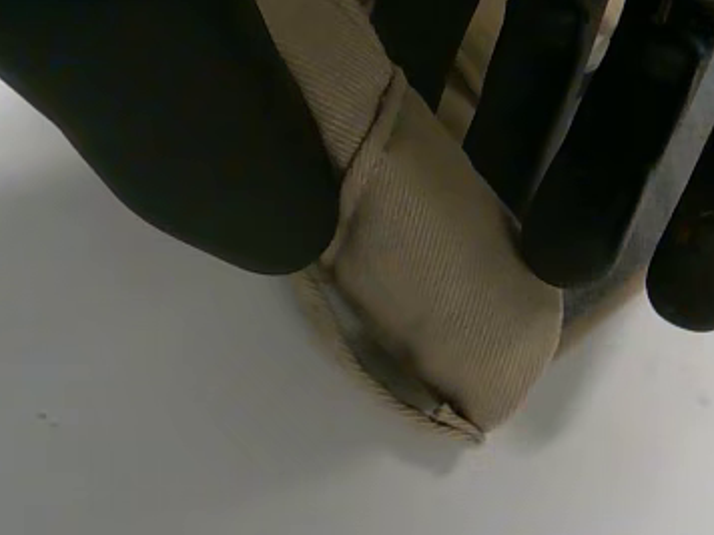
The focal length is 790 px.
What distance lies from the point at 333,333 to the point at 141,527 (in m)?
0.042

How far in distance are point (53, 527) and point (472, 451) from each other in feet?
0.221

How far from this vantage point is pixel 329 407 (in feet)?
0.438

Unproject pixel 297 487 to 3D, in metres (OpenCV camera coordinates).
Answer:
(-0.009, 0.036, 0.128)

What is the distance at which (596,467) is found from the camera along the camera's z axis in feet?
0.475

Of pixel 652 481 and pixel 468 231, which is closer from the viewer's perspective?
pixel 468 231

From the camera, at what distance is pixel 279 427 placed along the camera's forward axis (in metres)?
0.130

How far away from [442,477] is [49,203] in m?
0.079

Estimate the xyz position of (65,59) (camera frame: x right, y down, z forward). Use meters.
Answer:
(-0.023, -0.016, 0.067)

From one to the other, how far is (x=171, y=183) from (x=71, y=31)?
0.059 feet

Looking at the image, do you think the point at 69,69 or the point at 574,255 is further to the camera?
the point at 574,255

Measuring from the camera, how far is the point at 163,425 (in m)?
0.126

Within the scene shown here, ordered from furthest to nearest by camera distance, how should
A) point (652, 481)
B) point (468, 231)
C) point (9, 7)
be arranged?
point (652, 481)
point (468, 231)
point (9, 7)

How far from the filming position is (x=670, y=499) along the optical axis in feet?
0.484

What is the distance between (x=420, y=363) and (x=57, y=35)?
79mm

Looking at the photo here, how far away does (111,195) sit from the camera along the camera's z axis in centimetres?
13.6

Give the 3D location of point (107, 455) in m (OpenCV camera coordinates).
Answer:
(-0.037, 0.028, 0.122)

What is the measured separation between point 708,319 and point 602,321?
2.00 inches

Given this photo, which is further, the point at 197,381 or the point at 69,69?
the point at 197,381

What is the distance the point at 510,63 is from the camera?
0.457ft

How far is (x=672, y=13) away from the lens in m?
0.119

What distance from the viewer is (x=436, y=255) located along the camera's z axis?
114 mm

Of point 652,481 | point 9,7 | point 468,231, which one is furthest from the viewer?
point 652,481
